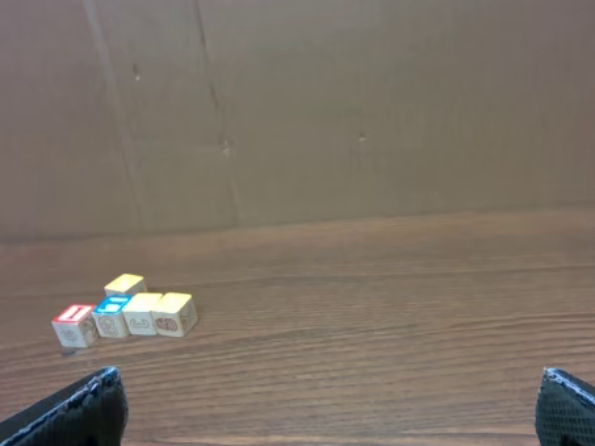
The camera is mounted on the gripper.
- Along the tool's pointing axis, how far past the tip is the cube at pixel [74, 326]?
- 25.9 centimeters
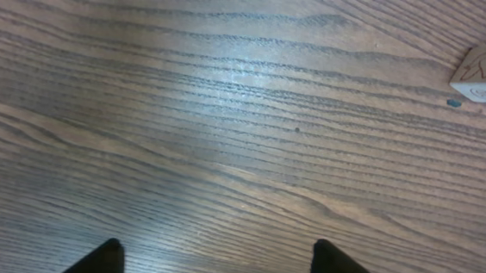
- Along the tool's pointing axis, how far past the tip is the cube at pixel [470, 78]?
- 12.9 centimeters
